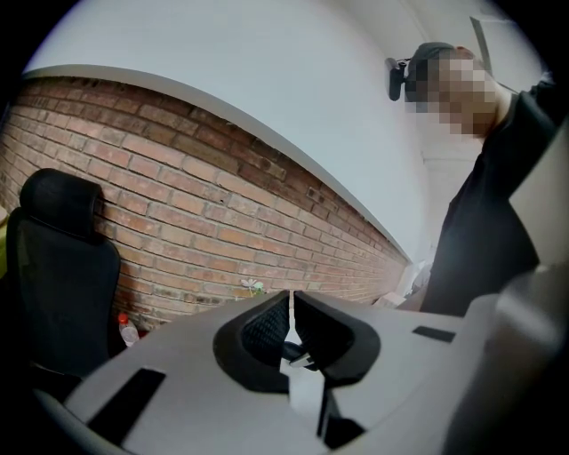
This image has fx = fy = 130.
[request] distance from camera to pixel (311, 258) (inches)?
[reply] about 28.0 inches
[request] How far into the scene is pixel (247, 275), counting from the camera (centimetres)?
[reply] about 54.6 centimetres
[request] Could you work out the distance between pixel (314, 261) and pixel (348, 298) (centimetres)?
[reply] about 71.9 centimetres
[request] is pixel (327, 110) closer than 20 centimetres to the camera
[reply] no
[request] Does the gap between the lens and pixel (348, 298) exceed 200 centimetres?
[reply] no
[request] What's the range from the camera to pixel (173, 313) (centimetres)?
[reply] about 40.6 centimetres
